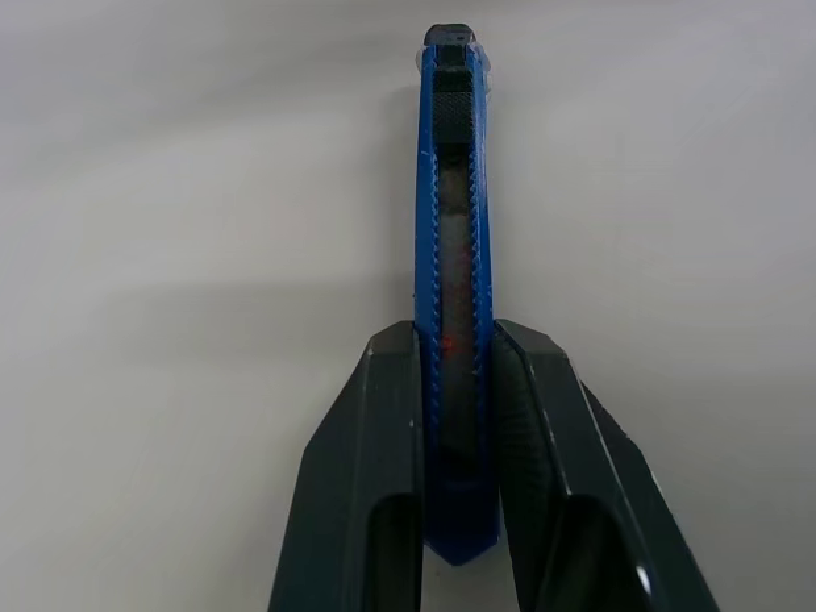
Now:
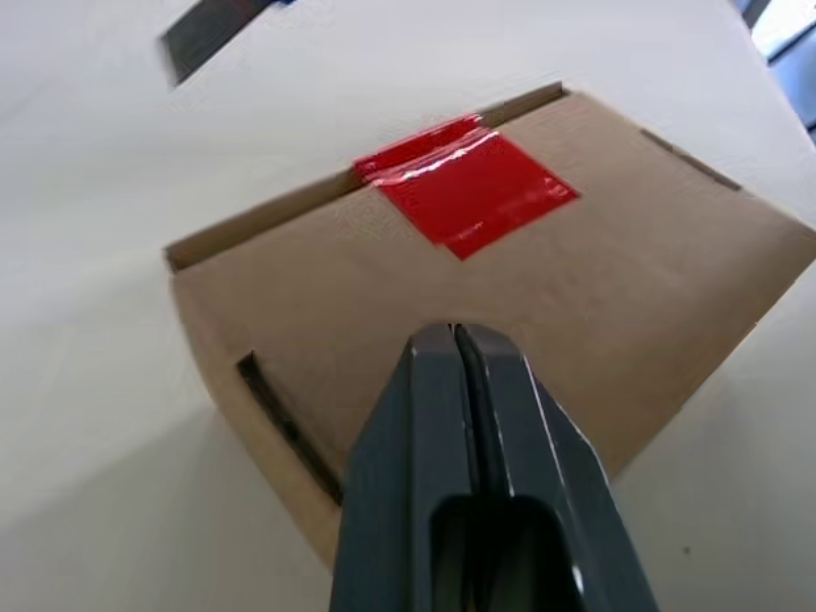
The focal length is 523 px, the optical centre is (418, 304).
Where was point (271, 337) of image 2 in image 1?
out of view
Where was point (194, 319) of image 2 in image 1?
out of view
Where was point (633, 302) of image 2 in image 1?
out of view
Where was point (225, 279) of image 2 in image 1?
out of view
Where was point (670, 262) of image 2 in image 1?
out of view
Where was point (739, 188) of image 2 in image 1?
out of view
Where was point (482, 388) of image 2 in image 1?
on the gripper
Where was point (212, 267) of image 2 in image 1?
out of view
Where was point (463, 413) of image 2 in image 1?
on the gripper
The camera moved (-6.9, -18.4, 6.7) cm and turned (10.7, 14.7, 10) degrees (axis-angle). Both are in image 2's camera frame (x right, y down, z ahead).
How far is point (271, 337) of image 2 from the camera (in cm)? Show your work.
In image 1: out of view, so can't triangulate
Depth ≈ 10.3 cm
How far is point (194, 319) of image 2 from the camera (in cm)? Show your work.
In image 1: out of view, so can't triangulate
Depth ≈ 10.8 cm
